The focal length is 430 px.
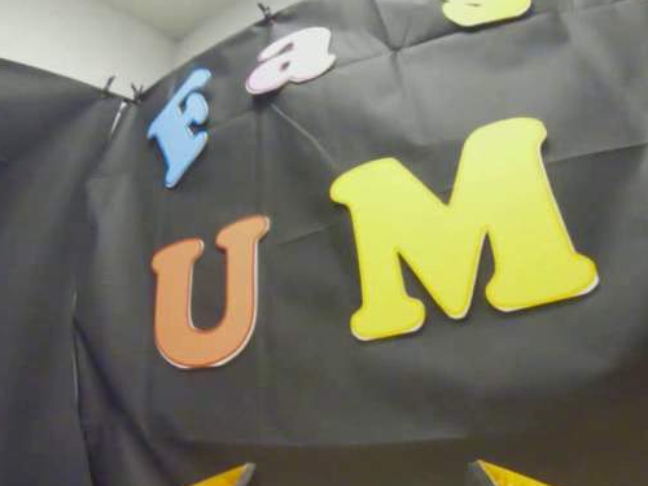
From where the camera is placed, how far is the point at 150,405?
30.78 inches

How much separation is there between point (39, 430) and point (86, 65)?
4.939ft

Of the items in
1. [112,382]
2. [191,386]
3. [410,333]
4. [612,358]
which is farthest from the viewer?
[112,382]

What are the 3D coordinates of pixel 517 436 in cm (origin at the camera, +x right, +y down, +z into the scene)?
(24.6, 27.7, 43.7)

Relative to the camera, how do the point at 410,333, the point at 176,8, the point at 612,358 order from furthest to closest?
1. the point at 176,8
2. the point at 410,333
3. the point at 612,358

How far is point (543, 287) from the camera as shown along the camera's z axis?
47.8 centimetres

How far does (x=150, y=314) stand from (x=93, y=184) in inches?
22.63

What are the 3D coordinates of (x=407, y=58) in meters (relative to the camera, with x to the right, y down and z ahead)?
(0.151, -0.413, 0.730)

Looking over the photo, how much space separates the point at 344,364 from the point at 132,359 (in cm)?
54.7

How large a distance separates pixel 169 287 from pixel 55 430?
1.757 feet

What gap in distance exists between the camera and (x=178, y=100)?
3.600 feet

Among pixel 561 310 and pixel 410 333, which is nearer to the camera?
pixel 561 310

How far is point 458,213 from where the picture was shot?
57.6 cm

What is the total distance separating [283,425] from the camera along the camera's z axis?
0.603m

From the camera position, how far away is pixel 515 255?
1.678 ft

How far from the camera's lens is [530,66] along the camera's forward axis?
0.589 metres

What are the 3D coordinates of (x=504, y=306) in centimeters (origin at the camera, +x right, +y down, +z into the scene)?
(23.5, 9.1, 50.0)

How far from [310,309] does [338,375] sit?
0.433 feet

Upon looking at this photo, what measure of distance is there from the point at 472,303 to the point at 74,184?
45.94 inches

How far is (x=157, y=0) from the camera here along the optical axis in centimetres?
158.2

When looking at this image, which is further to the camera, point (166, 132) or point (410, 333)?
point (166, 132)

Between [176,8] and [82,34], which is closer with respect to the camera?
[82,34]

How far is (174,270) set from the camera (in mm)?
869
